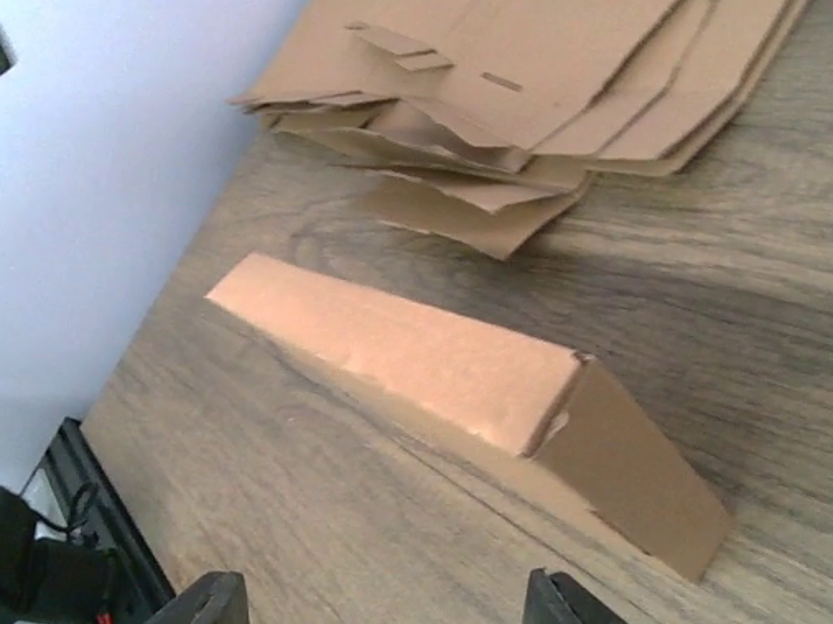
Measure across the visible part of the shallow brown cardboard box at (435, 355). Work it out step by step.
Real size: about 22.0 cm
Edges: (261, 255), (730, 527)
Apparent size = sqrt((730 - 261)^2 + (527 - 255)^2) = 542 px
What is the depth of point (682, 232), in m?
0.307
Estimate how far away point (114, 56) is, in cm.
68.3
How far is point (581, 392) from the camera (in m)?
0.162
